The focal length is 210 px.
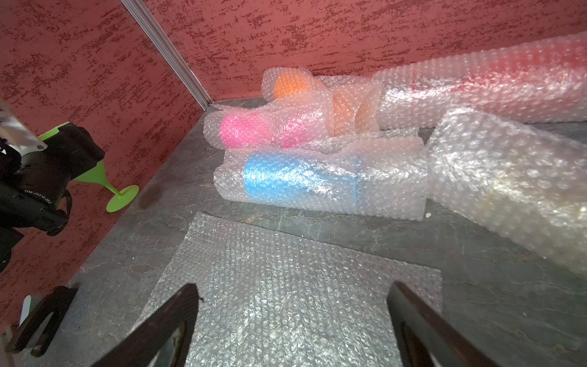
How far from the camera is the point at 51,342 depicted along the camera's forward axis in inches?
14.90

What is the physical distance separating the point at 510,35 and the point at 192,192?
653 millimetres

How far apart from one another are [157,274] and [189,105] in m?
0.570

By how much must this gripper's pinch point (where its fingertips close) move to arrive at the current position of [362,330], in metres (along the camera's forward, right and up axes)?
(0.126, 0.078, -0.101)

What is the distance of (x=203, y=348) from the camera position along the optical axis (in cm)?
27.3

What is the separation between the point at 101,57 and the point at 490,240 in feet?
2.793

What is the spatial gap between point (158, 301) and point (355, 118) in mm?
416

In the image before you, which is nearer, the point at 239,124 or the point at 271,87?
the point at 239,124

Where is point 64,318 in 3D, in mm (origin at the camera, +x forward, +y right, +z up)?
(400, -438, -251)

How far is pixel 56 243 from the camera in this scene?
0.496 meters

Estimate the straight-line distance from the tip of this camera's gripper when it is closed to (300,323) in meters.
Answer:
0.187

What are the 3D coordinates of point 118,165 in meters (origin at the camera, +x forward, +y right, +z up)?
(0.585, -0.486, 0.038)

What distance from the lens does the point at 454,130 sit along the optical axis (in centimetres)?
21.3

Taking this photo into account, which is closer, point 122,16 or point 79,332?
point 79,332

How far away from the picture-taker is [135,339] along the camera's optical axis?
2.46 inches

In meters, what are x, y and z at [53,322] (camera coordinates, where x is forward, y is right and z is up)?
(0.392, -0.451, -0.253)

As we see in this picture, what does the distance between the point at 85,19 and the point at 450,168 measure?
804 millimetres

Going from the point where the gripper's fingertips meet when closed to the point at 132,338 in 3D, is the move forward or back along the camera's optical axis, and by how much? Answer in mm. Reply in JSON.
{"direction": "back", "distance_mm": 32}

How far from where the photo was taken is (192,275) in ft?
1.133

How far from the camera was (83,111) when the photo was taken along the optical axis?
1.678 feet

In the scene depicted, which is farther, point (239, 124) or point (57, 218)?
point (239, 124)

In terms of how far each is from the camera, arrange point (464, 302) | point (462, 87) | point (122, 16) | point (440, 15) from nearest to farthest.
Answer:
point (464, 302) < point (462, 87) < point (440, 15) < point (122, 16)

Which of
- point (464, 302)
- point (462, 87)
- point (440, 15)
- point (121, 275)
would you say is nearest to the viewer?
point (464, 302)

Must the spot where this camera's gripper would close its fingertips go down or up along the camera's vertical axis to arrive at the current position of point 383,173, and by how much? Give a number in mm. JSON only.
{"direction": "up", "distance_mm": 58}

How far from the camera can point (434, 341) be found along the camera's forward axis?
66 mm

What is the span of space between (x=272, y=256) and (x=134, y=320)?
0.257m

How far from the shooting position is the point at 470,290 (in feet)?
0.691
